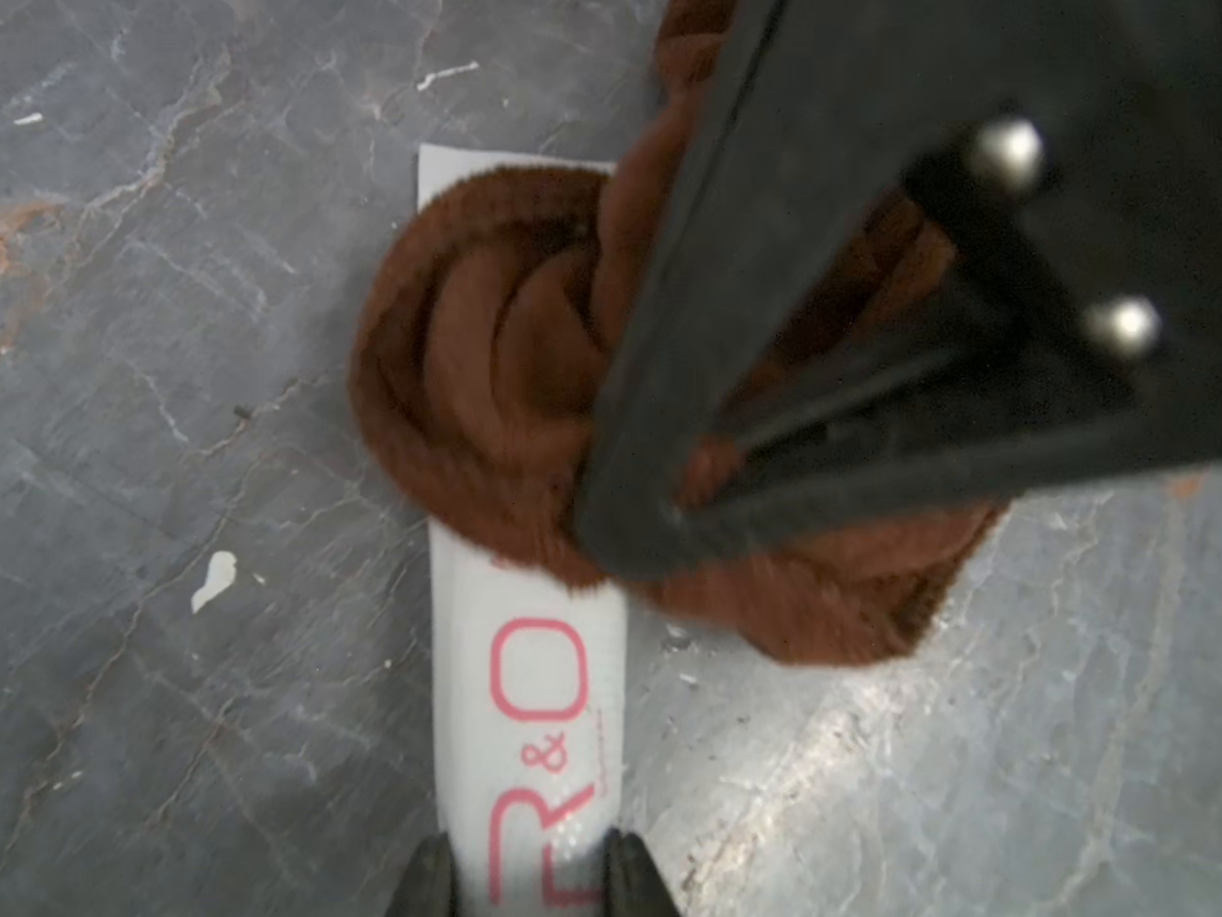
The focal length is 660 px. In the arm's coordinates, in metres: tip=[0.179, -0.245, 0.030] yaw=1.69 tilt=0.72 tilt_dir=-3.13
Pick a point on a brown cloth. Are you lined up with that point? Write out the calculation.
Brown cloth: at (509, 277)
Spot straight below the gripper: (527, 863)
Offset right in the image ≈ -0.003 m
Offset up in the image ≈ 0.087 m
Image right, in the arm's axes = (cos(yaw), sin(yaw)) = (cos(1.69), sin(1.69)) = (-0.119, 0.993)
Image up, in the arm's axes = (-sin(yaw), cos(yaw)) = (-0.993, -0.119)
Move = offset right × image right + offset up × image up = -0.003 × (-0.119, 0.993) + 0.087 × (-0.993, -0.119) = (-0.086, -0.013) m
New position = tip + move = (0.179, -0.245) + (-0.086, -0.013) = (0.093, -0.258) m
Length of the move = √((-0.086)² + (-0.013)²) = 0.087 m
Lined up (within 0.02 m)? 0.087 ≥ 0.02, so no
